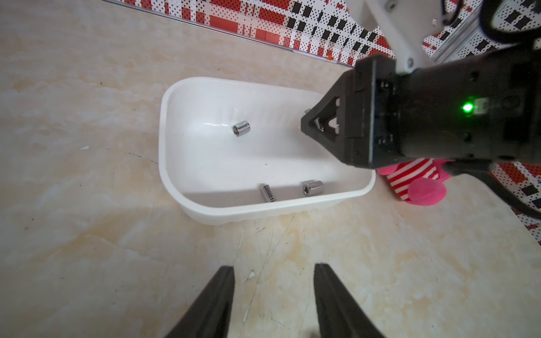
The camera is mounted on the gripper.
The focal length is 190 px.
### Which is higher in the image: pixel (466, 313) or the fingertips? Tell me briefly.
In the image, the fingertips appear higher than pixel (466, 313).

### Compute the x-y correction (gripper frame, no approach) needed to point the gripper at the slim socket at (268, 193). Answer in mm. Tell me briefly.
It's 6 mm left and 50 mm down.

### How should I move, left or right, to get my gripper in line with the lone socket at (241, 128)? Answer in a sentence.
To reach the lone socket at (241, 128), the hand has to go left.

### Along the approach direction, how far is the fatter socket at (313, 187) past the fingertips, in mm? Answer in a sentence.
The forward distance from the fingertips along the gripper's pointing direction to the fatter socket at (313, 187) is 163 mm.

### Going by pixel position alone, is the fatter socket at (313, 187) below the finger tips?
No.

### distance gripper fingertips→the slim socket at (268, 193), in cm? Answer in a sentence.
Distance from the claw tips to the slim socket at (268, 193) is estimated at 14.9 cm.

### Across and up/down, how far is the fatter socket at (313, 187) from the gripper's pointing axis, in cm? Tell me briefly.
It's 5.6 cm right and 5.7 cm down.

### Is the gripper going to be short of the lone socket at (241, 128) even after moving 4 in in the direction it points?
yes

